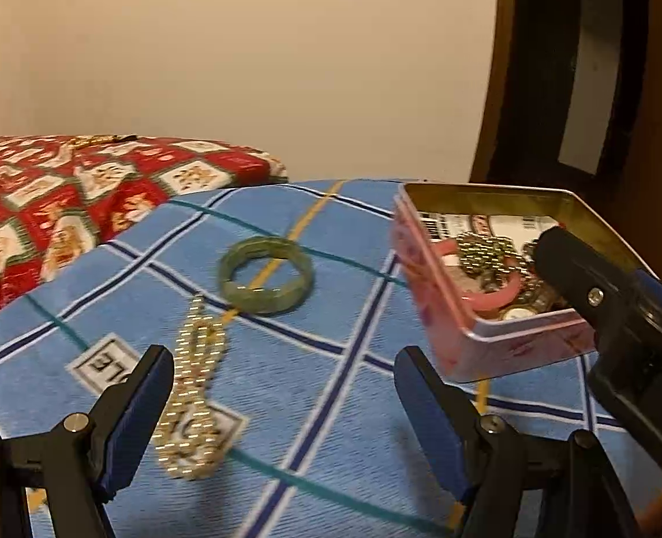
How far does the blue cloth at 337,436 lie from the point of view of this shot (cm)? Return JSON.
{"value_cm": 15.2}
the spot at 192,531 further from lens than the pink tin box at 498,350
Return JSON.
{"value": false}
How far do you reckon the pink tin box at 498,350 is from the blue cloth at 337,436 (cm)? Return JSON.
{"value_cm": 9.2}
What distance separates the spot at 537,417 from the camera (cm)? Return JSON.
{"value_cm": 16.2}
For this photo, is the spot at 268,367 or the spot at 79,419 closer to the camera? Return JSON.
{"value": "spot at 79,419"}
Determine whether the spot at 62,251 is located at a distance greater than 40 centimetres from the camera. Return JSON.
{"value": false}
